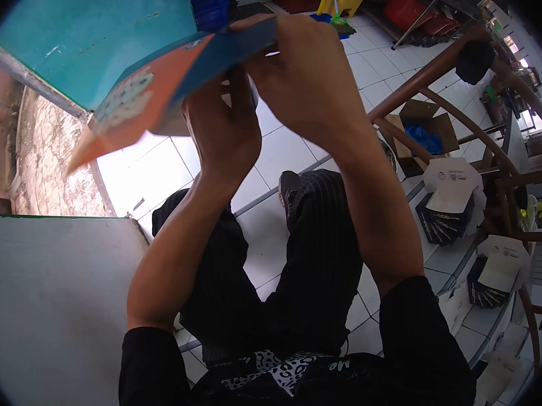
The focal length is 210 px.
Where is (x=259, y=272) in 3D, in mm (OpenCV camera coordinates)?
(-42, 266, 760)

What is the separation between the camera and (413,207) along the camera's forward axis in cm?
66.8

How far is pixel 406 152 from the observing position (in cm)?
90.4

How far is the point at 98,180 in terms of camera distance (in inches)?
38.83

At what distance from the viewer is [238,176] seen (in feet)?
0.689

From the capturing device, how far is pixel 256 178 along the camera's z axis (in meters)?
1.028

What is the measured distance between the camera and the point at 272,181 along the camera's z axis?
1.068 metres

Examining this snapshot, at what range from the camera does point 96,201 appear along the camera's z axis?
1.752 meters

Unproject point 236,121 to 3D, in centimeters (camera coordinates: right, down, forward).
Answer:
(-3.0, -7.4, 17.5)

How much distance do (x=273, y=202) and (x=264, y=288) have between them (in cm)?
34.0

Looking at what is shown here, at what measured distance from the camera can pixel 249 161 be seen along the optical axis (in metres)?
0.205

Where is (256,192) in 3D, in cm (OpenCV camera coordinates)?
(-6.4, -4.7, 93.3)

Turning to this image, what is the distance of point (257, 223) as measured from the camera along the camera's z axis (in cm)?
78.9
